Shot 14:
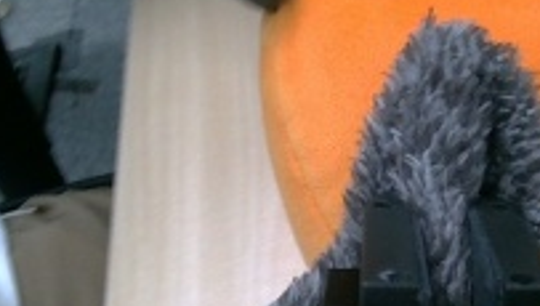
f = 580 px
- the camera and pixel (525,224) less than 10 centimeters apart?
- yes
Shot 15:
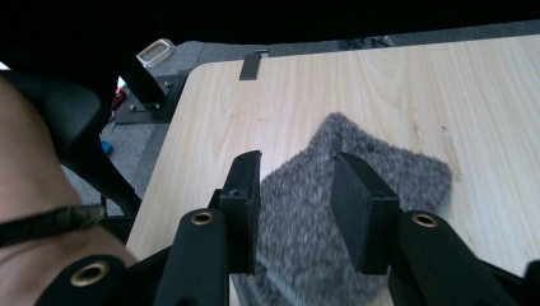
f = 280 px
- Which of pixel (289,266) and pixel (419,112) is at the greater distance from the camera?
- pixel (419,112)
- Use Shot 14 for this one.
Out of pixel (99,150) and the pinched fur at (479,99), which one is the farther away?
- pixel (99,150)
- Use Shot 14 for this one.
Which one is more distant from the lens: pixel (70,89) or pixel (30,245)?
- pixel (70,89)
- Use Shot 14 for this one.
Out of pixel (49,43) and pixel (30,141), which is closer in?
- pixel (30,141)
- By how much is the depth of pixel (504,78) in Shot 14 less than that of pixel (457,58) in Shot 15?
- 19.6 centimeters
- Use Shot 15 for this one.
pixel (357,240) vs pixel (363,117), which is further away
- pixel (363,117)
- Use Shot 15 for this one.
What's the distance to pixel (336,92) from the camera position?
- about 30.1 centimeters
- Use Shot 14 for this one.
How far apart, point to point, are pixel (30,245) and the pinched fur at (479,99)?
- about 29.9 centimeters
